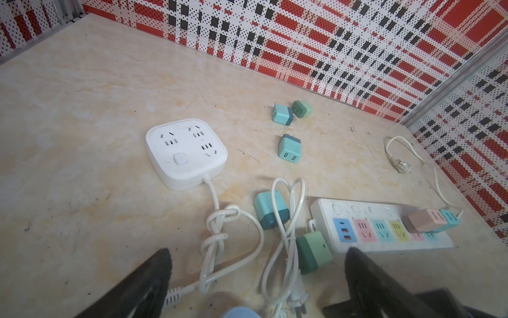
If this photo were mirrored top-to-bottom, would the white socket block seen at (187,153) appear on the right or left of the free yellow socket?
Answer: left
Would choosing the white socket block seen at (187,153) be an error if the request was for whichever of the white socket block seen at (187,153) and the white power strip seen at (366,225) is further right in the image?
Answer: yes
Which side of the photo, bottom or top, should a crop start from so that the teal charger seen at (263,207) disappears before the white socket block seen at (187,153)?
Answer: bottom
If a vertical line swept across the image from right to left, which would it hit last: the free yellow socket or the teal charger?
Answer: the teal charger
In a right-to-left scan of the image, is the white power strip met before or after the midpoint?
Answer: before
